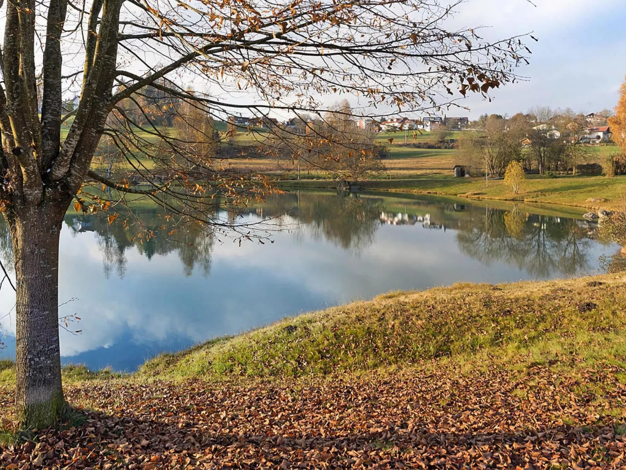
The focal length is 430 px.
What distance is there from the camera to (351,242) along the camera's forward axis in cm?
2757

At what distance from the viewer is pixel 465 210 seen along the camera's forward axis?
42.6 m

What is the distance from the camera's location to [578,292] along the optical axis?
11.7m

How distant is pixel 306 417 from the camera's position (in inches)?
220

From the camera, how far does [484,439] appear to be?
14.4 feet

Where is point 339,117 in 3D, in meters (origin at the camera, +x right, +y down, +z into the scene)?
(0.30, -1.31, 4.83)

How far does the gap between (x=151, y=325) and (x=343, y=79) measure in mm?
12345

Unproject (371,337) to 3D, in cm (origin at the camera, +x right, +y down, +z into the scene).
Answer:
(138, 240, 1007)

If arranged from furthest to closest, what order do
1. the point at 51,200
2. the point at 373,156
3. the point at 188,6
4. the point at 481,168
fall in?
the point at 481,168, the point at 373,156, the point at 51,200, the point at 188,6

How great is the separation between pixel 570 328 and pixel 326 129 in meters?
7.58

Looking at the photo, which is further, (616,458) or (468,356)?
(468,356)

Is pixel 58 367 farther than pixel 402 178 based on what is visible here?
No

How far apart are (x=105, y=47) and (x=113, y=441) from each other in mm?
4055

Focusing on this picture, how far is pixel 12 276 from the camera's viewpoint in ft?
61.5

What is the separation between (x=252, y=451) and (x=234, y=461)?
27 centimetres

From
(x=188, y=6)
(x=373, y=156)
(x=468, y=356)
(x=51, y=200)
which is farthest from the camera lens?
(x=468, y=356)

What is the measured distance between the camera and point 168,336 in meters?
13.6

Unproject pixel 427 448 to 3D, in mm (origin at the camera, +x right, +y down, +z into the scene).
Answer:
(1141, 2125, 4278)

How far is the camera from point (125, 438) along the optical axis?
4.51 m

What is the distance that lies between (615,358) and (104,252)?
24.6 meters

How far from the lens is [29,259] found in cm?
442

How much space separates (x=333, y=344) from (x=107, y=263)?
1670cm

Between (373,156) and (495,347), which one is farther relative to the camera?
(495,347)
